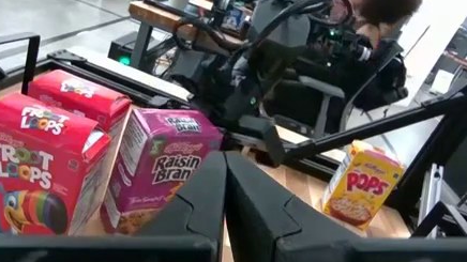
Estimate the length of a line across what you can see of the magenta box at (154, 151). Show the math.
True size ≈ 12.7 cm
Opposite edges: (100, 208), (194, 110)
Size in the image = √((194 − 100)² + (208 − 110)²) = 136 px
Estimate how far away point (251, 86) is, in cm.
40.3
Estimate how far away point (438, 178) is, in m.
0.584
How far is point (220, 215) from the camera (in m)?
0.066
